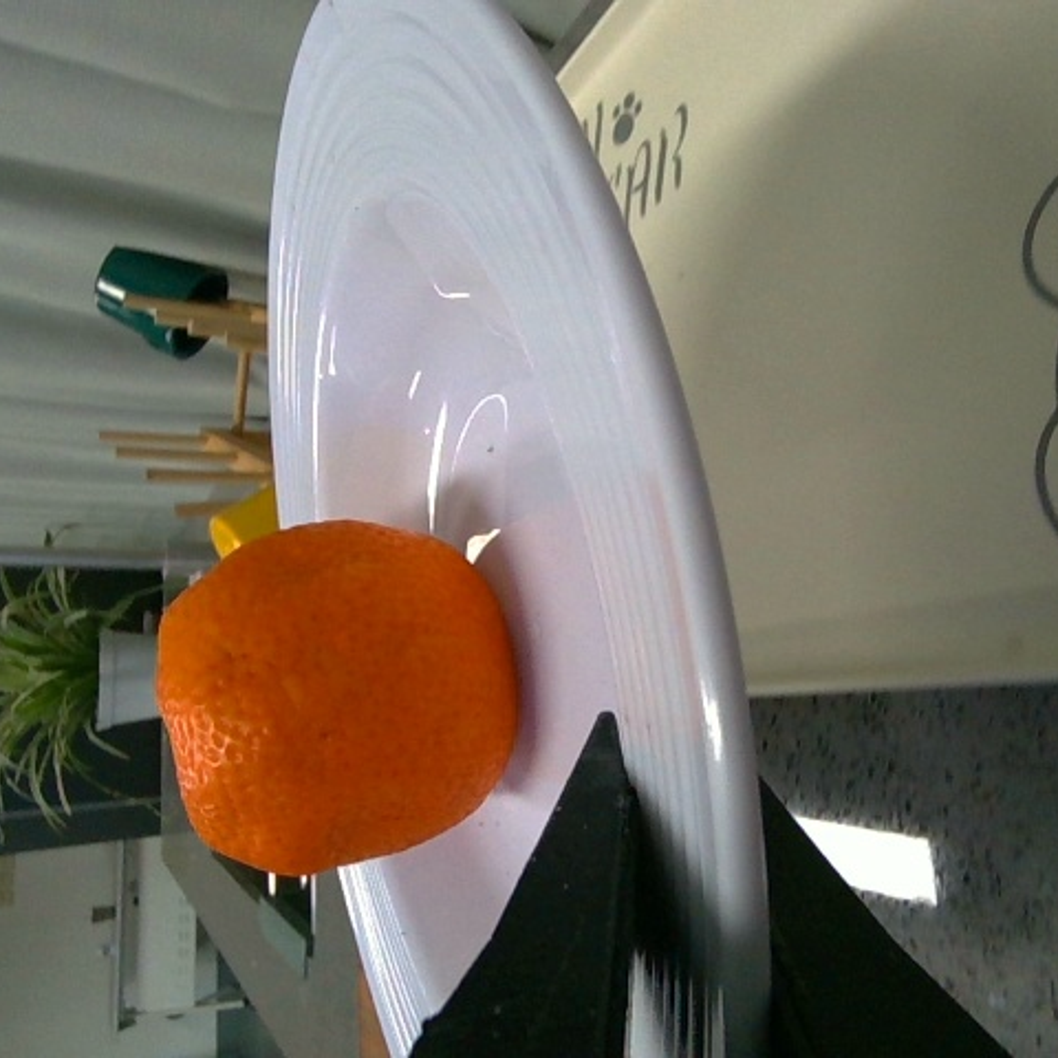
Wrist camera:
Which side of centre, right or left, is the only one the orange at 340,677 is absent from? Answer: right
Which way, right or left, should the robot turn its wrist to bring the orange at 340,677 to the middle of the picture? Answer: left
